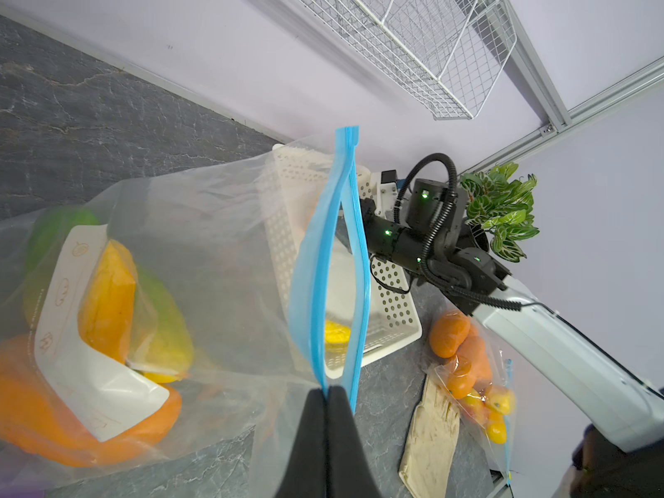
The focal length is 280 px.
### How far away from the viewer does the spot at (x=210, y=468) sit, in inches? Number only.
12.4

### How far away from the viewer does the spot at (x=378, y=314) sit, in inches? Number only.
23.1

### How far away from the viewer does the spot at (x=368, y=80) sit, in inches? Number only.
21.2

### How far away from the viewer does the spot at (x=92, y=120) sit, in inches? Number only.
13.7

### How far away from the viewer does the spot at (x=609, y=264) sit, in inches? Number only.
25.3

### How far away from the viewer does the spot at (x=565, y=264) sit, in inches? Number only.
27.2

### How much distance separates the camera from the spot at (x=591, y=128), in inches? Number only.
27.3

